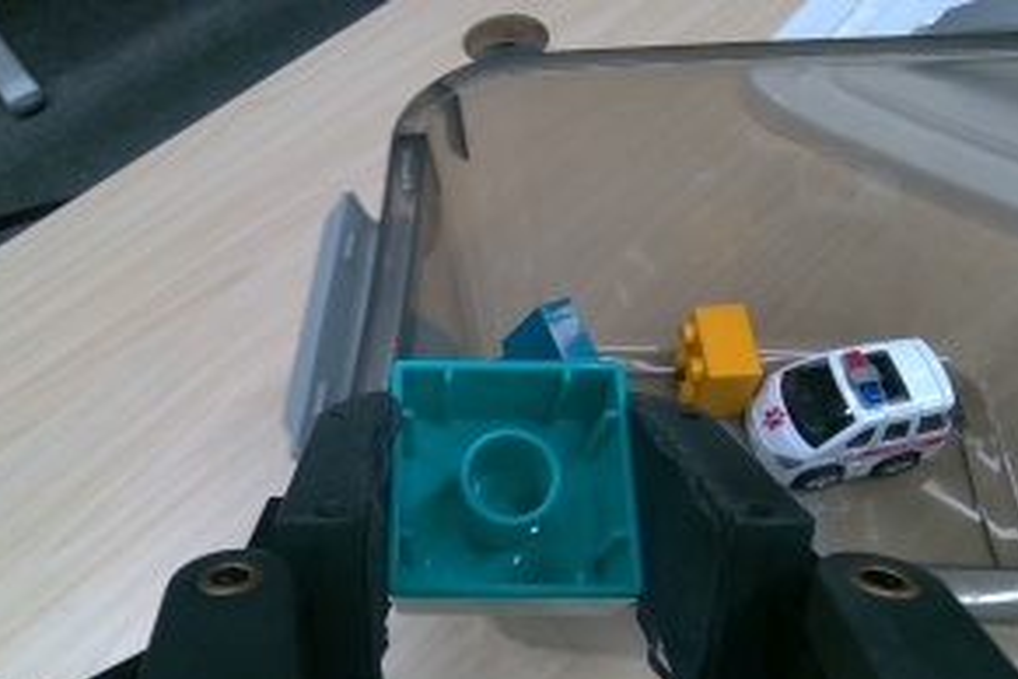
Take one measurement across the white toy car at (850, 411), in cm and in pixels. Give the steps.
Actual size: about 4.8 cm
Opposite edges: (840, 348), (861, 476)
Size in the image = sqrt((861 - 840)^2 + (476 - 348)^2) = 130 px
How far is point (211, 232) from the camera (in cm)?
38.5
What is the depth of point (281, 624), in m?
0.065
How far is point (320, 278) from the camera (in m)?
0.216
